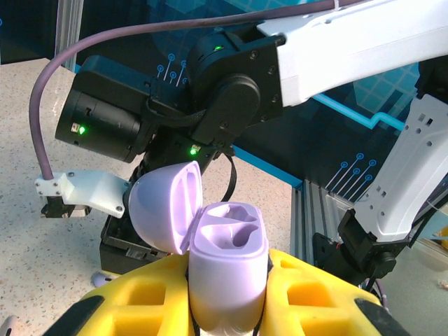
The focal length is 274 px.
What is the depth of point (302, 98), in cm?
20.8
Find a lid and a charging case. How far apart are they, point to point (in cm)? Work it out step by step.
Lid: at (165, 210), depth ~ 6.6 cm
Charging case: at (227, 259), depth ~ 6.1 cm
Gap in the image plane ~ 1.8 cm
Depth gap = 6.6 - 6.1 = 0.5 cm
Distance = sqrt(gap in the image plane**2 + depth gap**2) = sqrt(1.8**2 + 0.5**2) = 1.9 cm
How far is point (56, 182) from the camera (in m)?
0.24
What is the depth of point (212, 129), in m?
0.20
